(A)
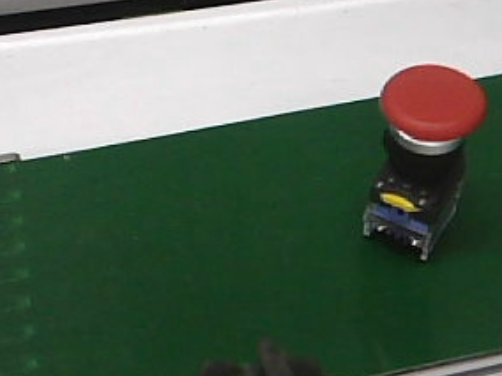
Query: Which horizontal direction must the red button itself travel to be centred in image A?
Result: Left.
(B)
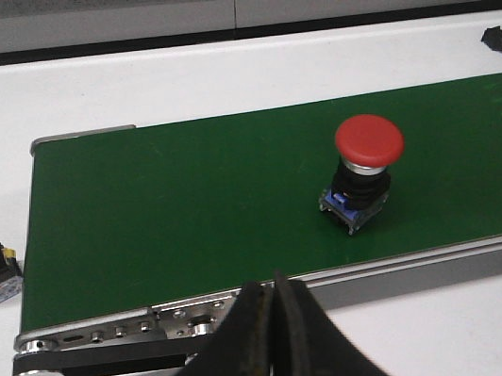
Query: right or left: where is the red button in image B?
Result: Right.
